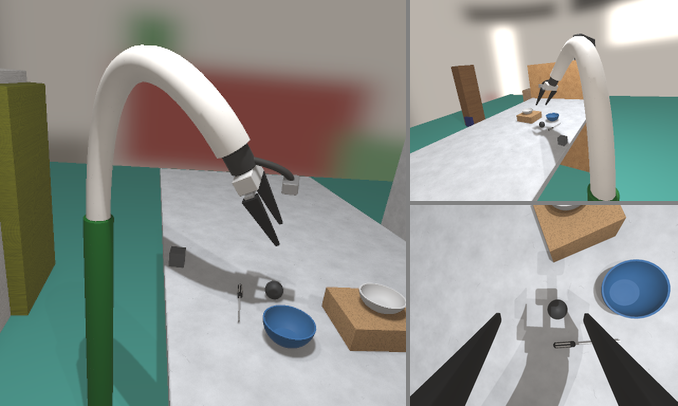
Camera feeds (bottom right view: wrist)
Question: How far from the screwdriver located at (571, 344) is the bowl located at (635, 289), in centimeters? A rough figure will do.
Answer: ~16 centimeters

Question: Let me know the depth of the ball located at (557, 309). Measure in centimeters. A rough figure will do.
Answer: 21 centimeters or so.

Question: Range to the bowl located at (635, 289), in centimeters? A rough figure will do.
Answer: It's 22 centimeters away.

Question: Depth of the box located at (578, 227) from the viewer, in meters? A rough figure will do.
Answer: The box located at (578, 227) sits about 0.20 meters away.

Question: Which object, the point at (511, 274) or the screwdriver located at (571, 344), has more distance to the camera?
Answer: The point at (511, 274).

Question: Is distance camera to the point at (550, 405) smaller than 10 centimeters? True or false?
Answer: False

